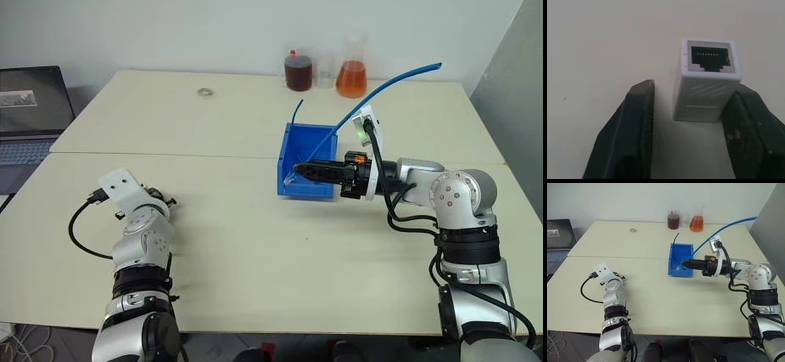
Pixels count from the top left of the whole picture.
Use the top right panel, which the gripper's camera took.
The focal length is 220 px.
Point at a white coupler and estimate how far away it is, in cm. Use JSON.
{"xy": [709, 78], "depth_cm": 7.2}
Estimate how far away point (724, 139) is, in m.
0.09
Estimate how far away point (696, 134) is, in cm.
9.1
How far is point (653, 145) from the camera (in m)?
0.09
